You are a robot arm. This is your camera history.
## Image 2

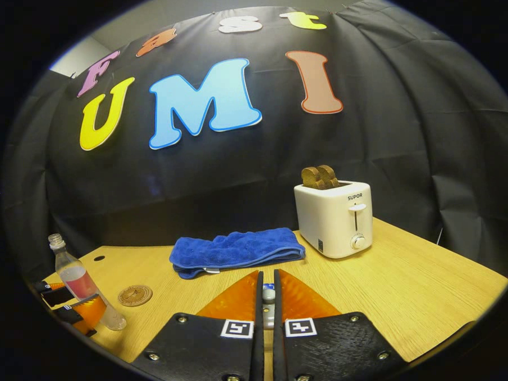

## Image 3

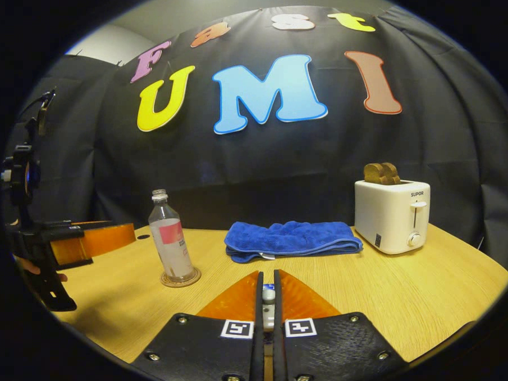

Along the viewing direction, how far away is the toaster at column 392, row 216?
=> About 267 mm.
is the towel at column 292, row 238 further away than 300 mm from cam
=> Yes
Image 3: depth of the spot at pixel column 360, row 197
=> Close to 431 mm.
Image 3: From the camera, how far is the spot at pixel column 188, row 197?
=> About 668 mm from the camera.
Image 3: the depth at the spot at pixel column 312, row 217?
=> Depth: 547 mm.
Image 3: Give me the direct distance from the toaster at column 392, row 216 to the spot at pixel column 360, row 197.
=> 168 mm
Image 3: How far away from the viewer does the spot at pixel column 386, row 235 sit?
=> Depth: 280 mm.
